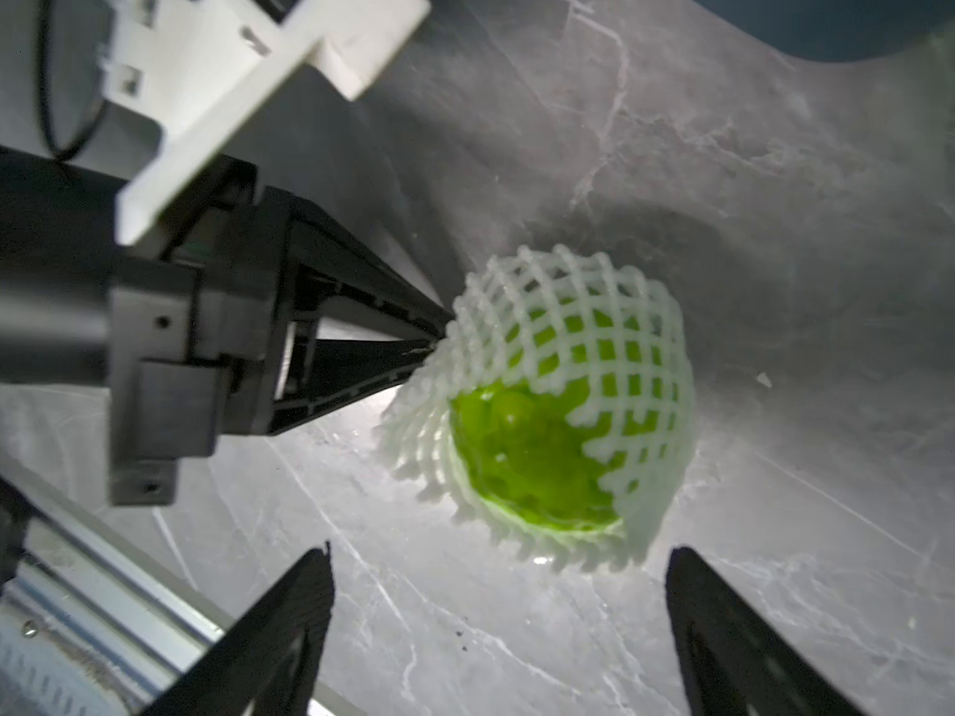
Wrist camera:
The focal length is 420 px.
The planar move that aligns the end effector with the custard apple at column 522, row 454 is 0.9 centimetres to the right and 1.1 centimetres up.
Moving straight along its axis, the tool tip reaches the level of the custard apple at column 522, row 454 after 2.5 centimetres.
